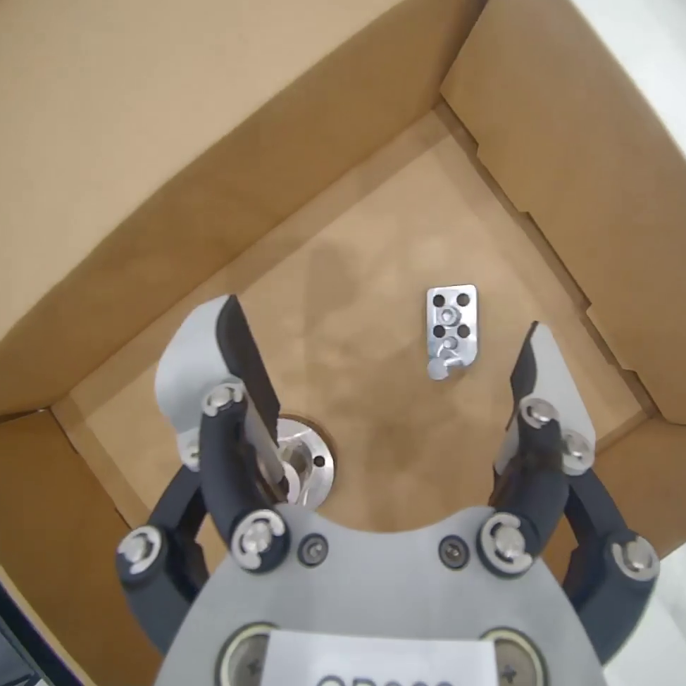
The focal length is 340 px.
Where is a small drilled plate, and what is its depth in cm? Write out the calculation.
Position in the image: (452, 331)
Edge pixels: (451, 286), (453, 371)
Apparent size = √((453 - 451)² + (371 - 286)²) = 85 px
Real size ≈ 4.7 cm
Depth = focal length × real size / apparent size = 340 × 4.7 / 85 = 18.8 cm
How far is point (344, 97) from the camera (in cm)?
14.5
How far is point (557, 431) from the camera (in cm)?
8.2
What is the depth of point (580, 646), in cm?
4.7
